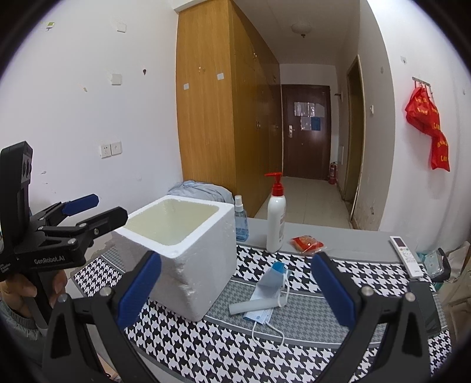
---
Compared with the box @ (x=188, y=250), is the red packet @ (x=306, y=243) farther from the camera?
Yes.

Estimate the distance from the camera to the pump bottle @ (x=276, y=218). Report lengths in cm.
40.9 cm.

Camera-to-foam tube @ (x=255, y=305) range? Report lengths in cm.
28.1 cm.

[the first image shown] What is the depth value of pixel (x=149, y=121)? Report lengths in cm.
126.1 cm.

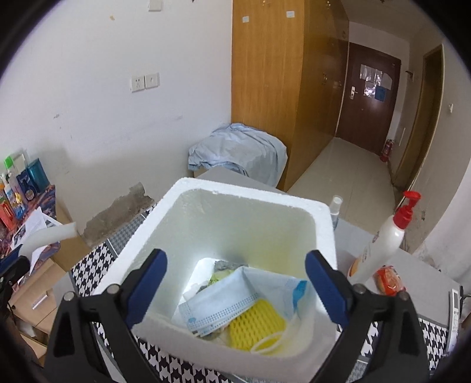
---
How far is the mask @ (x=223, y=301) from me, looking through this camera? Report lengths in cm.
18.0 cm.

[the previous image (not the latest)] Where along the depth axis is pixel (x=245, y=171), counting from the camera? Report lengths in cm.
179.6 cm.

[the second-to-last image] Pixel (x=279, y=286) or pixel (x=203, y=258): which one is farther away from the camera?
Pixel (x=279, y=286).

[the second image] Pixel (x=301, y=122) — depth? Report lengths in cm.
126.4 cm.

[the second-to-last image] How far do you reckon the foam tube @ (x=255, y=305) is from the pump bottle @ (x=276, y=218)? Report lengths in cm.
20.3 cm.

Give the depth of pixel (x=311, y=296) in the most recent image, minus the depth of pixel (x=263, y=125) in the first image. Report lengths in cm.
-207.2 cm.

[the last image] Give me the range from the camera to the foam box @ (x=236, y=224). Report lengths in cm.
21.2 cm.

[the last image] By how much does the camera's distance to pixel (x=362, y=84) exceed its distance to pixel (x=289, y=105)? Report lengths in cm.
104.6 cm.

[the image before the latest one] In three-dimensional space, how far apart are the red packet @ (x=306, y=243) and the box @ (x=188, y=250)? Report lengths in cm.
32.5 cm.

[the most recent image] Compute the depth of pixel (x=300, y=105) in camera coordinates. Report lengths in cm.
111.3 cm.

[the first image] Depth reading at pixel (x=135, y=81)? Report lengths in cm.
101.9 cm.

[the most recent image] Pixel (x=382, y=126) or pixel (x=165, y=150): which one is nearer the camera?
Pixel (x=165, y=150).

